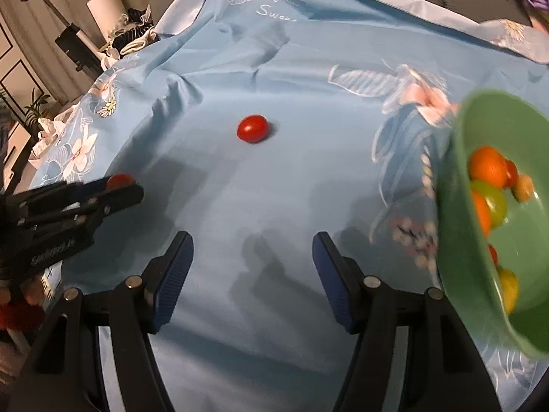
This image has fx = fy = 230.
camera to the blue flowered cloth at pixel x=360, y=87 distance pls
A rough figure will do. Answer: Close to 21 cm.
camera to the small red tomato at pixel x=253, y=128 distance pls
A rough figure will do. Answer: Close to 21 cm.
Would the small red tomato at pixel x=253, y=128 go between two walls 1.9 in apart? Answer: Yes
